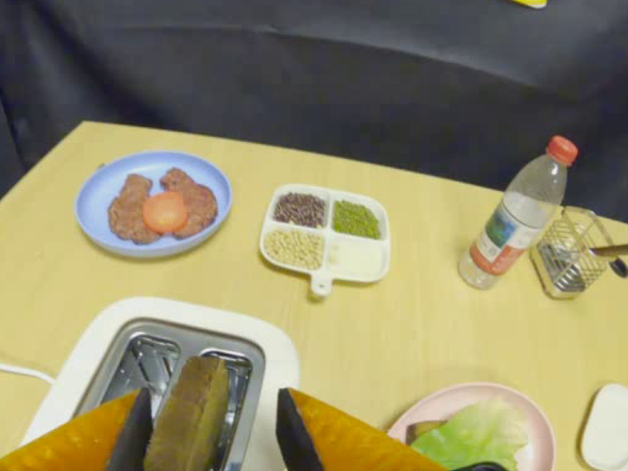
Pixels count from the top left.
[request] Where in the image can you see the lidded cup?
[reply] Not in this picture
[request] what is distance of the white toaster seen at (74, 374) to the camera
Use centimetres. Don't use digits.
[reply] Sixteen centimetres
[request] Tell me the distance from the camera to the wooden table seen at (420, 334). Use centimetres. Don't use digits.
[reply] Forty-two centimetres
[request] If I'm looking through this camera, how far away is the leafy greens, in centimetres? Don't use digits.
[reply] Thirty-one centimetres
[request] Find a blue plate and give the pixel.
[reply] (93, 194)
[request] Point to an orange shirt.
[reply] Not found
[request] Work out how far the surface at (101, 85) is from the camera's viewpoint. Use centimetres. Don't use digits.
[reply] Sixty-four centimetres
